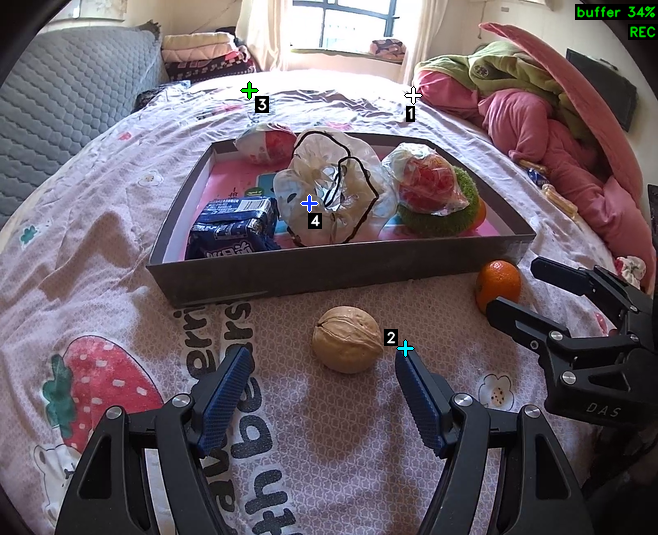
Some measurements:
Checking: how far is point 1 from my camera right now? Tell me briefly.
It's 729 millimetres away.

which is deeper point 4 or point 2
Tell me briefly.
Point 4.

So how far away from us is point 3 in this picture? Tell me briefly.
The depth is 595 millimetres.

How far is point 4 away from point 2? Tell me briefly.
I get 112 millimetres.

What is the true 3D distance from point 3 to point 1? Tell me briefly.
It's about 595 millimetres.

